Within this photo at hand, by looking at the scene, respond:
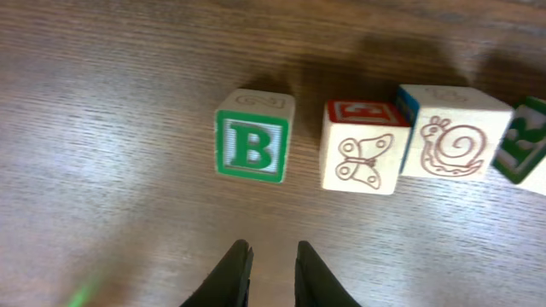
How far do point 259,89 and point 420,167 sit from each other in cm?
7.6

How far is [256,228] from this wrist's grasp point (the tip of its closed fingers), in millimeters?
79

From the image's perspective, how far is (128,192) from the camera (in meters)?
0.173

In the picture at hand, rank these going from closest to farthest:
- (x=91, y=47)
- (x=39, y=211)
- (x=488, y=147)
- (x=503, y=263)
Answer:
1. (x=488, y=147)
2. (x=91, y=47)
3. (x=503, y=263)
4. (x=39, y=211)

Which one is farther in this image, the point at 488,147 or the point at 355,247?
the point at 355,247

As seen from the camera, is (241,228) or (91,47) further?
(241,228)

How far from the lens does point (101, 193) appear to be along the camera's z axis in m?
0.177

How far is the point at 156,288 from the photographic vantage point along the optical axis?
216 millimetres

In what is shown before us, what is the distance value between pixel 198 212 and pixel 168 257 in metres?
0.052

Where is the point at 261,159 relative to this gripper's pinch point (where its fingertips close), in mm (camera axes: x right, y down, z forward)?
(-4, -32, 19)

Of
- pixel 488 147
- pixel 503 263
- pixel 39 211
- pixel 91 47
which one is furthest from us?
pixel 39 211

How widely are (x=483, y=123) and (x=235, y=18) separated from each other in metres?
0.103

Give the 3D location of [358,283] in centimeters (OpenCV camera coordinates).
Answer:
(5.9, 8.7, 18.4)

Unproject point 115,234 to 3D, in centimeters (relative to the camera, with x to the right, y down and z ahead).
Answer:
(-10.9, 5.8, 19.3)

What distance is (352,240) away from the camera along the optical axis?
167 millimetres

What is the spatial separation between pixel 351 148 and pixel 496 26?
0.076 m

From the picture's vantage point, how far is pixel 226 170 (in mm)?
118

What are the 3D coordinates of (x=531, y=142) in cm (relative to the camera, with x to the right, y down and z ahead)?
(9.9, -0.4, 10.4)

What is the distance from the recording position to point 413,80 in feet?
0.396

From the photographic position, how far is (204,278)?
0.202 metres

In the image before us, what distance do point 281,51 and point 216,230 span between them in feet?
0.384

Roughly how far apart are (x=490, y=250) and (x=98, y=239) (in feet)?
0.831

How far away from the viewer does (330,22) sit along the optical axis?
115mm

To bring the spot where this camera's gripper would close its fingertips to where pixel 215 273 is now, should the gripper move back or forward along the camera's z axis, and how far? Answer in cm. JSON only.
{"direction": "back", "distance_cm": 2.6}

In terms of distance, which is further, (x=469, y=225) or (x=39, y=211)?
(x=39, y=211)

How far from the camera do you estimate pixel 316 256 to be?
0.262ft

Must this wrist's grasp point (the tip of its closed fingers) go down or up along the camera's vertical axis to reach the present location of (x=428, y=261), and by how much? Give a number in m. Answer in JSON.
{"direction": "down", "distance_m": 0.031}
